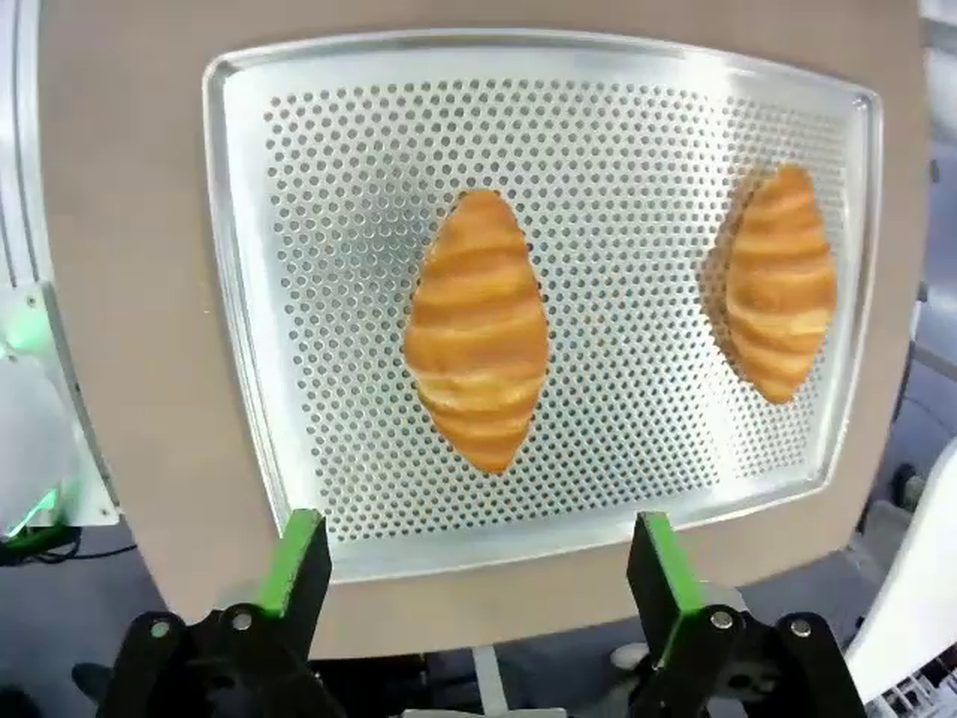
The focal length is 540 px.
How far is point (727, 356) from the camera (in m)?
0.320
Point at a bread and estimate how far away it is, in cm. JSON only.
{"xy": [476, 332], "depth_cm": 23.9}
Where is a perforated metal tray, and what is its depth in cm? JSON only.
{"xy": [619, 142], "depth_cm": 26.1}
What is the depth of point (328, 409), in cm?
28.9
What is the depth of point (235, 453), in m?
0.291
